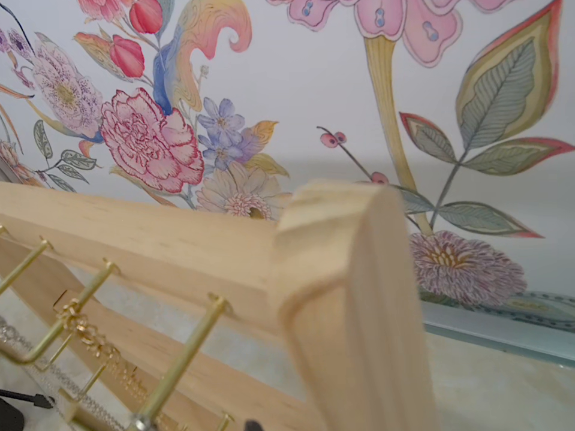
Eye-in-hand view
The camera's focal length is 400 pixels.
- How much farther from the camera is pixel column 477, row 106 than pixel column 157, row 392 in centimetres? A rough figure will do. Spell it out.
- Nineteen centimetres.
- Which of pixel column 45, row 405 and pixel column 107, row 253 is at the greater distance from the camera?
- Pixel column 45, row 405.
- If I drew a straight line from pixel column 469, row 71 to pixel column 157, row 392, how long would it be in centimetres? A rough figure will do. Spell it out.
- Twenty-four centimetres.
- Let me know the depth of pixel column 186, row 64. (Unit: centimetres) A rough figure will do. Spell it out.
- Thirty-two centimetres.
- What's the depth to pixel column 469, row 71 in centimetres? A rough figure will do. Spell it out.
- Twenty-five centimetres.
